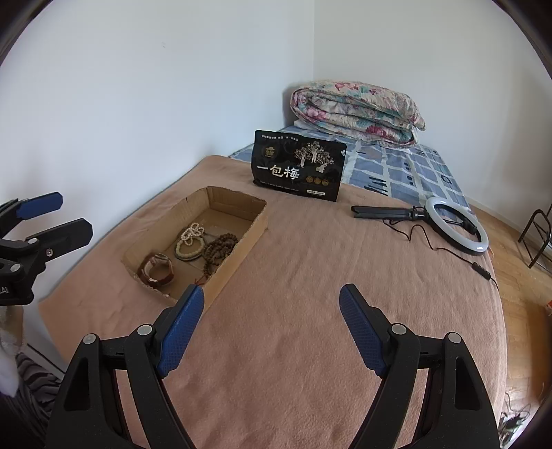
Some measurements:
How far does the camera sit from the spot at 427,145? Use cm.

113.9 centimetres

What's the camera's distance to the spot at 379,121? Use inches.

34.8 inches

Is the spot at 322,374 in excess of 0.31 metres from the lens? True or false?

false

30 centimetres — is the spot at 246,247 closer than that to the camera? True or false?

false

